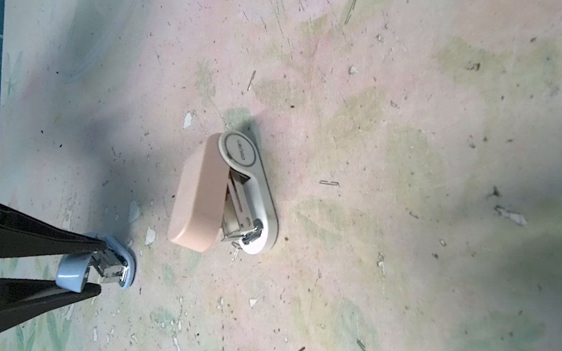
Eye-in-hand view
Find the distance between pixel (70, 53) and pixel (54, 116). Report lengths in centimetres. 7.9
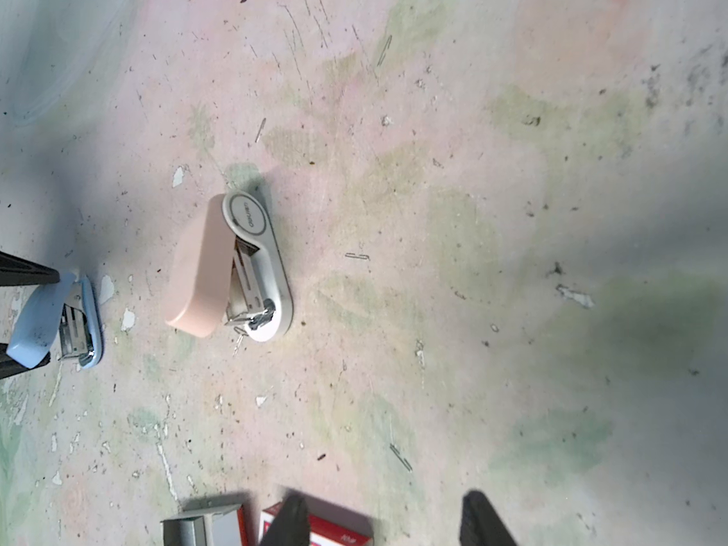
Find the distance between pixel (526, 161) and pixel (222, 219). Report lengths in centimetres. 12.9
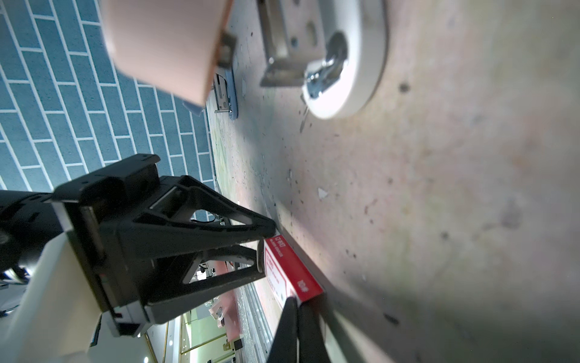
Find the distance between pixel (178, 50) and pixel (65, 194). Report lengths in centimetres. 10.9
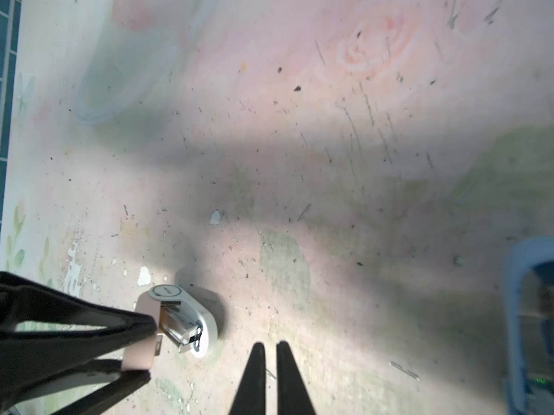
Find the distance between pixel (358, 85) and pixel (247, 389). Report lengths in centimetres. 14.4
